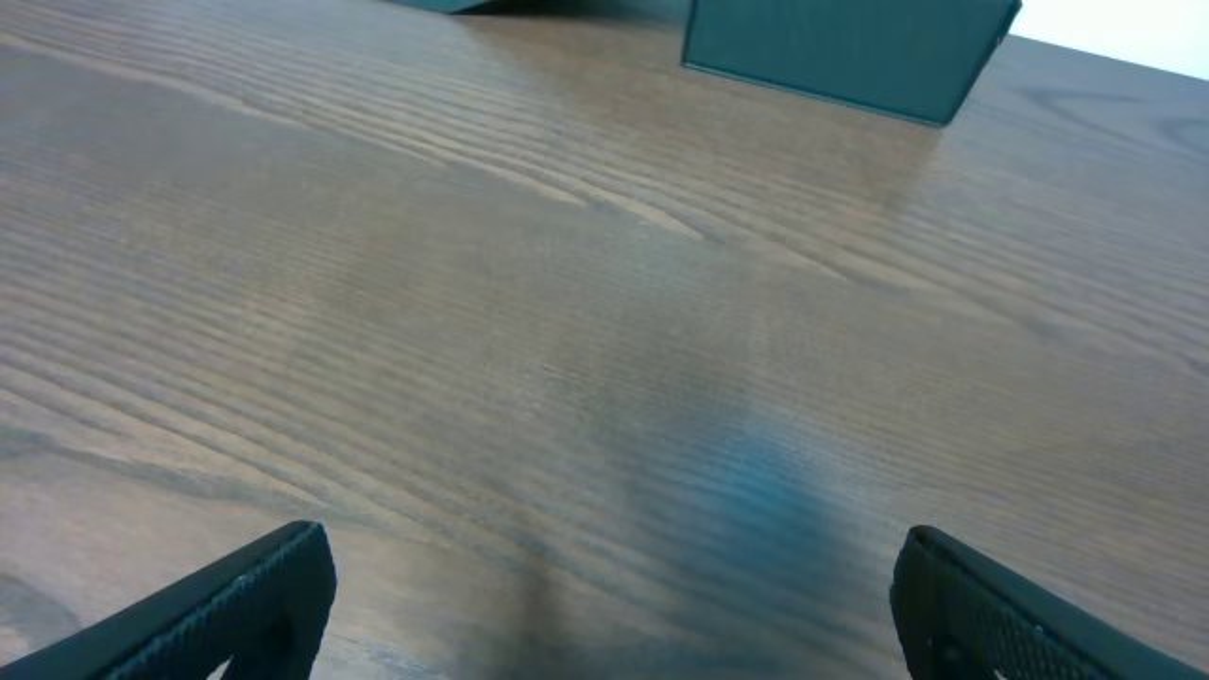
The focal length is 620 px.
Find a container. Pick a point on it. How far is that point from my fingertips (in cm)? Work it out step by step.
Where the fingertips would meet: at (602, 558), depth ≈ 9.5 cm
Container: at (843, 46), depth ≈ 37.8 cm
Forward = object depth − fingertip depth = 37.8 − 9.5 = 28.3 cm
Right of the fingertips ≈ 14.6 cm
Down from the fingertips ≈ -21.6 cm
Distance = √(forward² + right² + down²) = √(28.3² + 14.6² + (-21.6)²) = 38.5 cm
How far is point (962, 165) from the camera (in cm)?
37.5
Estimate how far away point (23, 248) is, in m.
0.261
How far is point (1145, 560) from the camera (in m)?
0.227
